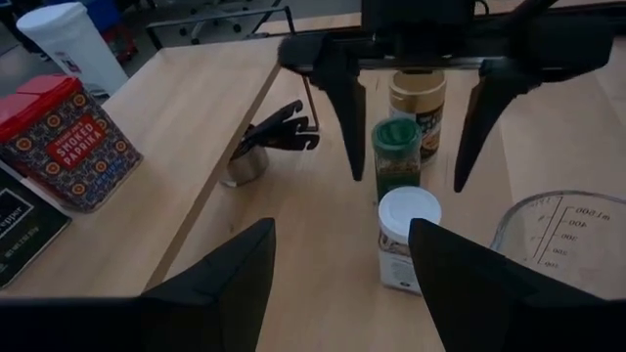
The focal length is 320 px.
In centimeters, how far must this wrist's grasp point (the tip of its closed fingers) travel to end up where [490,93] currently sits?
13.7

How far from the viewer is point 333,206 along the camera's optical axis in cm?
38.3

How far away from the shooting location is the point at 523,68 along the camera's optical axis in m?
0.178

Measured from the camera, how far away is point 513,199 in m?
0.339

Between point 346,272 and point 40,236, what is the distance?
25.5 cm

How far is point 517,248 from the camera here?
23.1 cm

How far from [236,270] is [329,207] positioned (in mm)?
317

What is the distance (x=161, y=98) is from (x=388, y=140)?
243mm

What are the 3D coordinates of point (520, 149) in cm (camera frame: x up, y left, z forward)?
(3.7, -25.1, 38.2)

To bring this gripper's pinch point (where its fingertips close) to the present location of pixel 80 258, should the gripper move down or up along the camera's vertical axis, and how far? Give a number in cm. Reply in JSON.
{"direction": "down", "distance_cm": 3.5}

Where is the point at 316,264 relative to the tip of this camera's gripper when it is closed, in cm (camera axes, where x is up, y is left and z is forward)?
(-7.2, 0.9, 22.7)

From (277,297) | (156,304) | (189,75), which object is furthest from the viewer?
(189,75)

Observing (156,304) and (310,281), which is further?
(310,281)

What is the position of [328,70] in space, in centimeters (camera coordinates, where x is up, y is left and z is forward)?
(7.1, -0.9, 20.7)

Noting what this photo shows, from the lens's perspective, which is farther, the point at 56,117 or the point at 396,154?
the point at 396,154

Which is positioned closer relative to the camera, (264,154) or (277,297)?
(277,297)

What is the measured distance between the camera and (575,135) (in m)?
0.380

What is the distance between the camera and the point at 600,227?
8.29 inches

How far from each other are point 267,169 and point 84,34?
2491 millimetres

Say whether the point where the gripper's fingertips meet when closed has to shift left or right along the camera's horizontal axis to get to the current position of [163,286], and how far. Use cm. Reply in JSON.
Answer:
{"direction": "left", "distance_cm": 4.0}

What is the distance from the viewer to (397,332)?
0.276 metres

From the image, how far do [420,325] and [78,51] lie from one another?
109.36 inches

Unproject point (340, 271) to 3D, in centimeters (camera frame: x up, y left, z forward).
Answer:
(-9.5, -2.7, 32.6)

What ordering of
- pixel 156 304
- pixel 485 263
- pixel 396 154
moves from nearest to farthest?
1. pixel 156 304
2. pixel 485 263
3. pixel 396 154

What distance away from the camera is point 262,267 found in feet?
0.282

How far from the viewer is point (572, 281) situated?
256 mm
